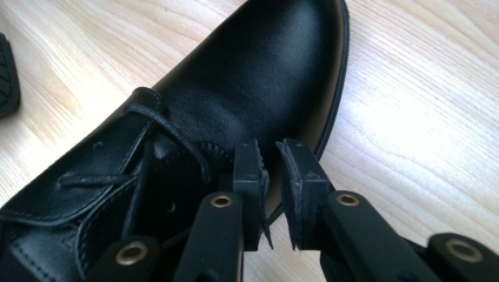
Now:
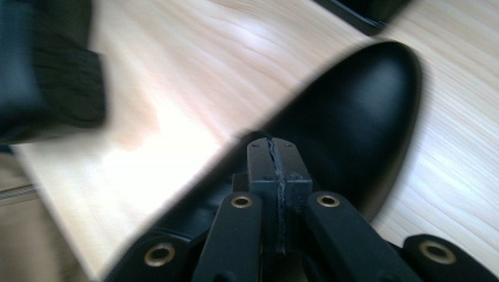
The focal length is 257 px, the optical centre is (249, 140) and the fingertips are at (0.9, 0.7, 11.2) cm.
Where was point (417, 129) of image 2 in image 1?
[345, 72]
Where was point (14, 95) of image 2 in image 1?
out of view
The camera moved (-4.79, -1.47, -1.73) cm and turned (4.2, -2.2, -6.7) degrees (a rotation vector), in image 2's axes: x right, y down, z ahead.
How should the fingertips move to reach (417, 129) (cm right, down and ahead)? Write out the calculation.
In image 1: (345, 72)
Lens distortion: small
With the camera's turn undone = (345, 72) rotated by (-4.2, 2.2, 6.7) degrees = (361, 103)
Disparity in x = 361 - 417 = -56 px
Pixels from centre = 361 - 249 = 112 px
Depth = (focal length * move right - pixels from centre * move ahead) / disparity = (257 * (-4.79) - 112 * (-1.73)) / (-56) = (-1231.03 - (-193.76)) / (-56) = -1037.27 / (-56) = 18.5 cm
Right of the camera = (x - centre x) * depth / focal length = (417 - 249) * 18.5 / 257 = 12.1 cm
Down from the camera = (y - centre y) * depth / focal length = (129 - 140) * 18.5 / 257 = -0.8 cm
From the fingertips = (right, down, depth) - fingertips = (12.1, -0.8, 18.5) - (0.9, 0.7, 11.2) = (11.2, -1.5, 7.3) cm
Would closing now pinch that exact spot? no
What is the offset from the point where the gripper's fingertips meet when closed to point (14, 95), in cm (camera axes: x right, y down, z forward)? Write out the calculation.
In image 1: out of view, so can't triangulate
Estimated depth ≈ 18.2 cm
Right of the camera ≈ -16.8 cm
Down from the camera ≈ -3.2 cm
From the fingertips = (right, down, depth) - fingertips = (-16.8, -3.2, 18.2) - (0.9, 0.7, 11.2) = (-17.7, -3.9, 7.0) cm
Would closing now pinch that exact spot? no
